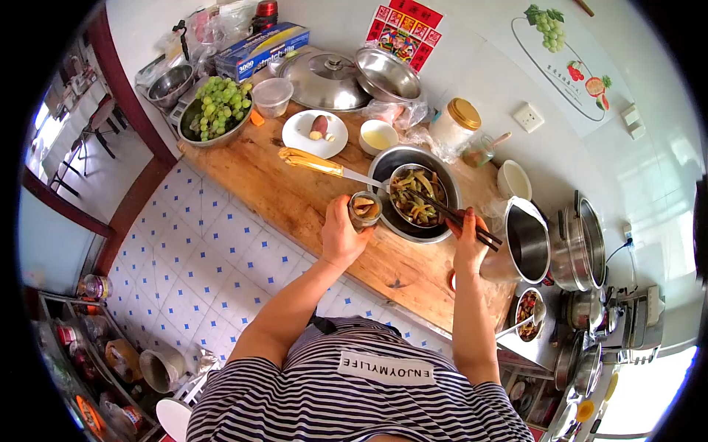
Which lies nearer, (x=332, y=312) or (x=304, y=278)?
(x=304, y=278)

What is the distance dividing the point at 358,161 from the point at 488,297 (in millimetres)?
559

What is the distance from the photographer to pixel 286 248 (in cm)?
131.9

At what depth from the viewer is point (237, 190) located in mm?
486

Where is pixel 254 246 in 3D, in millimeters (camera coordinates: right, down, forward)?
(-672, 97, 1259)

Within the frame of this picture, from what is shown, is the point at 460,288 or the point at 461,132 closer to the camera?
the point at 460,288

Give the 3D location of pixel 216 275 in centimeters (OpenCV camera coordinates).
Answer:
(-91.1, 27.8, 115.0)

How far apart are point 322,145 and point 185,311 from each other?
1.359 metres

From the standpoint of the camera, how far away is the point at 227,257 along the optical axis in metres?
1.194

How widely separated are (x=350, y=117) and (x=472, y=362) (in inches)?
26.69

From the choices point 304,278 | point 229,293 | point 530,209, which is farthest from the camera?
point 229,293

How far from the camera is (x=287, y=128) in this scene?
532 mm

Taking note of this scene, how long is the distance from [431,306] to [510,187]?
18.83 inches

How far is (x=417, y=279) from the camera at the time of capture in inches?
21.59

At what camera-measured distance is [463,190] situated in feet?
2.253

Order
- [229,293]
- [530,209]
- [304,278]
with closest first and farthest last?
[304,278] < [530,209] < [229,293]

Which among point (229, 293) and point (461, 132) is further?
point (229, 293)

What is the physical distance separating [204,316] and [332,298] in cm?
84.3

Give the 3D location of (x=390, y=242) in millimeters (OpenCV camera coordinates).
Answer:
(60, 29, 554)

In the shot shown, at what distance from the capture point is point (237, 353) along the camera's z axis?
243 millimetres

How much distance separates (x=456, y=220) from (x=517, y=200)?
264 millimetres

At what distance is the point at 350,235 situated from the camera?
1.325 feet

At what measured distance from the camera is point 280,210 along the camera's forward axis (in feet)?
1.631
